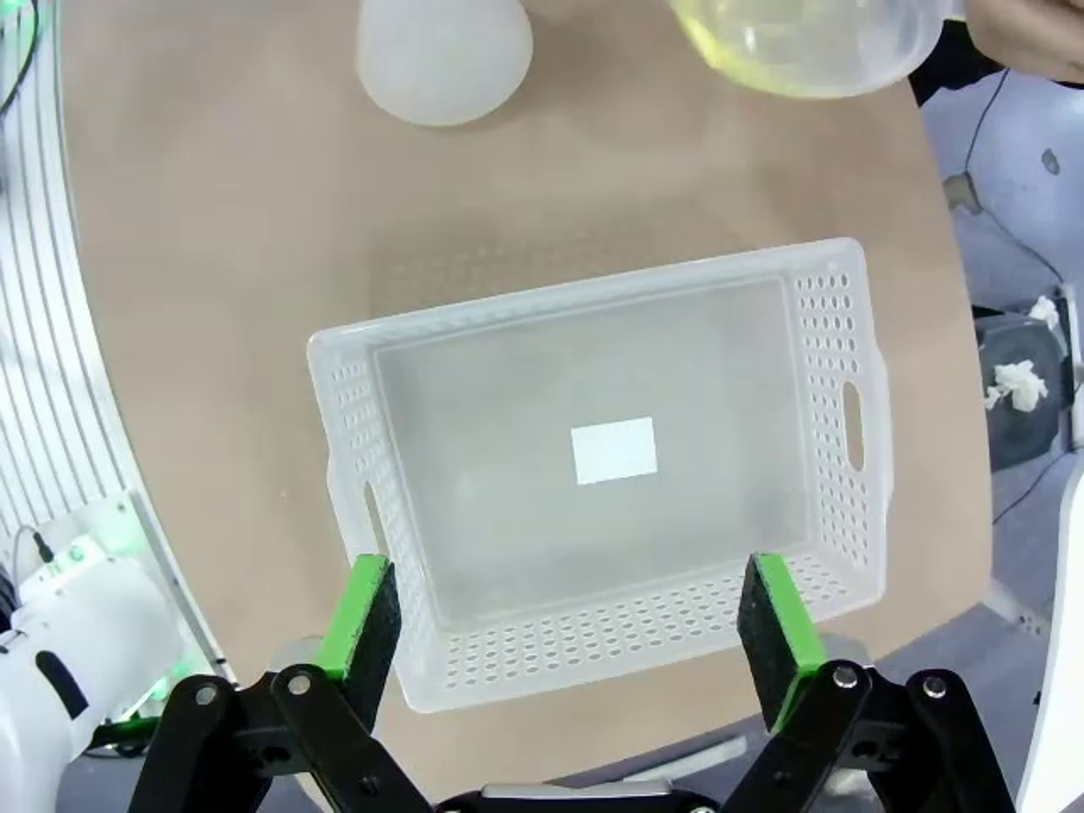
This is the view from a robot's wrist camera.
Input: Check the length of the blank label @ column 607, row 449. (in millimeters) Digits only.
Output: 50
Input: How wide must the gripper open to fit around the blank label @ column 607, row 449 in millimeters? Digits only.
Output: 34
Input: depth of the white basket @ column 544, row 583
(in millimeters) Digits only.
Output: 386
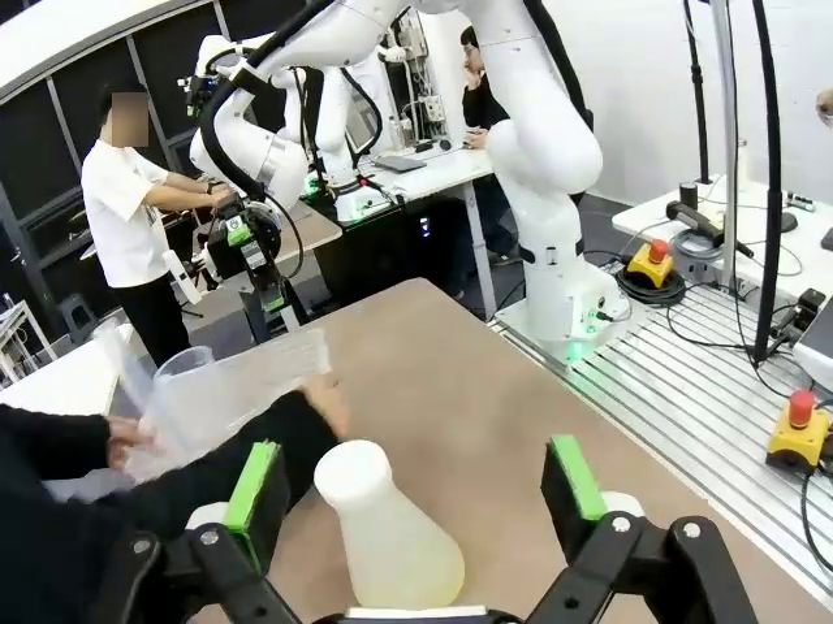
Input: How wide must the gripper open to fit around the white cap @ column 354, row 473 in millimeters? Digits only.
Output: 51
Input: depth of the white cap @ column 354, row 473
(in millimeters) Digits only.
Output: 300
